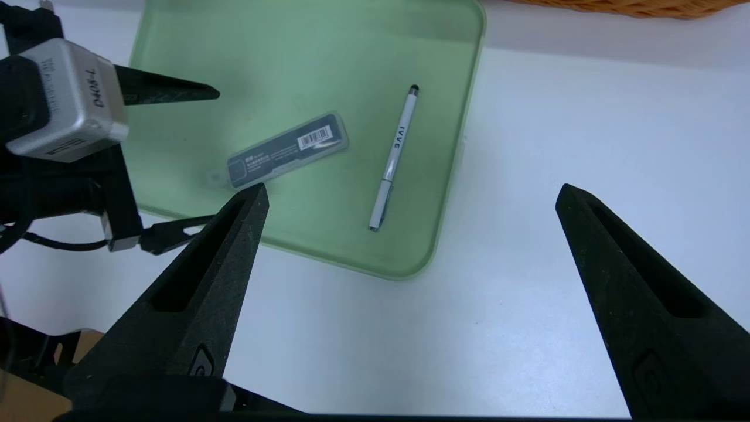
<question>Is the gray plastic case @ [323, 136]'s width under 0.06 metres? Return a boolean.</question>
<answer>true</answer>
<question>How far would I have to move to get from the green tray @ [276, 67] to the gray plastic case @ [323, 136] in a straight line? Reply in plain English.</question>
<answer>About 0.103 metres apart.</answer>
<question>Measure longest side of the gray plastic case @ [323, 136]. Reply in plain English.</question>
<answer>0.127 metres.</answer>
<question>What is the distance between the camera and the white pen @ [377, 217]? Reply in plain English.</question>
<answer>0.347 metres from the camera.</answer>
